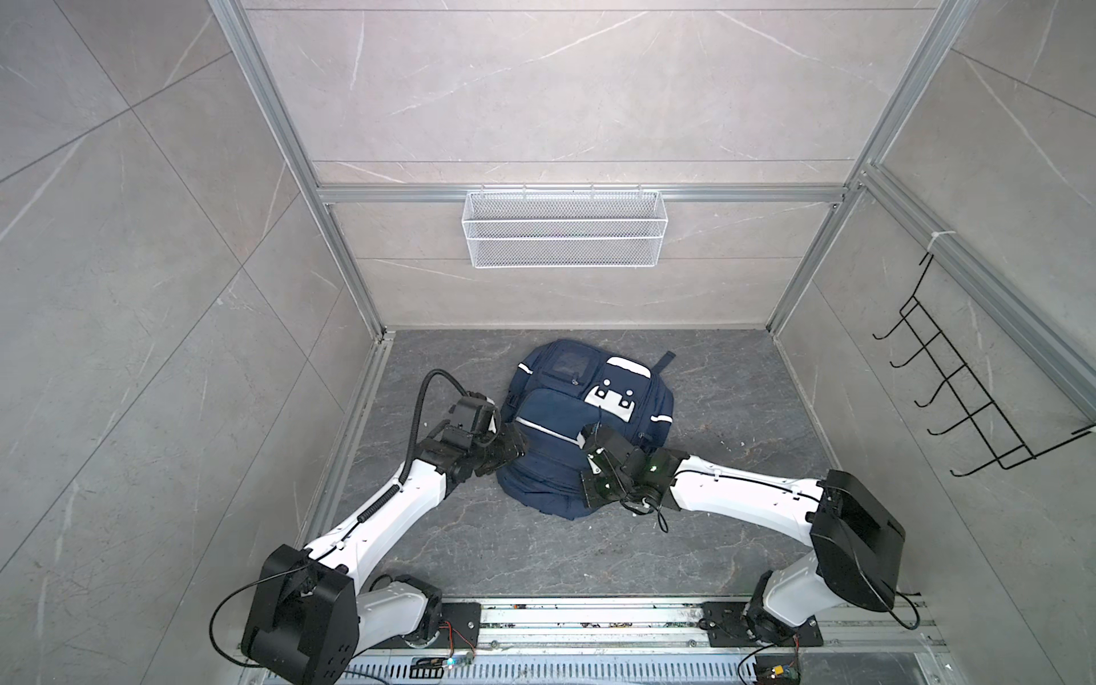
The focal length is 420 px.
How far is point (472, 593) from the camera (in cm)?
79.0
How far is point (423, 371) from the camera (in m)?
1.136
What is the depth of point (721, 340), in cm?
121.5
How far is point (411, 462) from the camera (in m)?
0.575
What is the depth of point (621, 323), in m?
1.270
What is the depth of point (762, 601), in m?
0.644
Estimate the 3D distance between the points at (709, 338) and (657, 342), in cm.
15.5
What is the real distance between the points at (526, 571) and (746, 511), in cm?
47.3
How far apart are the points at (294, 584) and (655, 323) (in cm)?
107.1
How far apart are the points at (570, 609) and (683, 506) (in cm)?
35.1
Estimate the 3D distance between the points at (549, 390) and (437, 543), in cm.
39.7
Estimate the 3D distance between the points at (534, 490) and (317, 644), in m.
0.497
